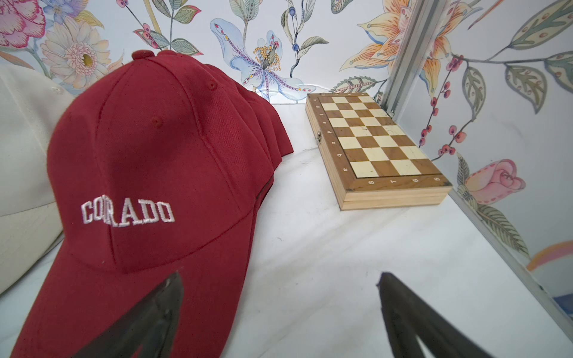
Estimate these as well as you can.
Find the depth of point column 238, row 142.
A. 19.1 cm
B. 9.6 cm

A.

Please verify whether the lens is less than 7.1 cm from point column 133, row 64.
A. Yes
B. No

B.

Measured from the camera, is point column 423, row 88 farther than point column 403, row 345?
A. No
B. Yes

B.

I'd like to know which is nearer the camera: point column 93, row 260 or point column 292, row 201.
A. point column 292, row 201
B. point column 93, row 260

B.

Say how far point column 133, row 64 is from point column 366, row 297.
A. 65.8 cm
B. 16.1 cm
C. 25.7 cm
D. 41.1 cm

C.

